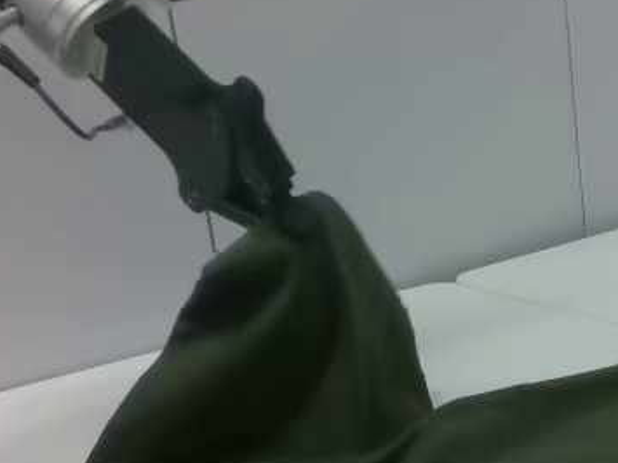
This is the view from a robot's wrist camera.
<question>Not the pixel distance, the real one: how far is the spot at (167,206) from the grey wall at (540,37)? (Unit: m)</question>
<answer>0.398</answer>
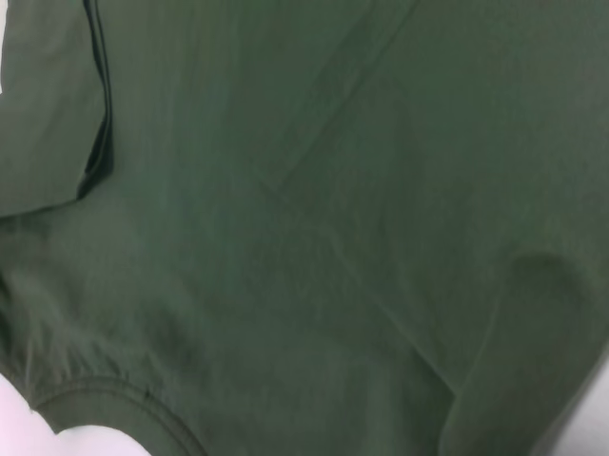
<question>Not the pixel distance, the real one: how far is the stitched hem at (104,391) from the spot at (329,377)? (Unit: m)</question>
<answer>0.161</answer>
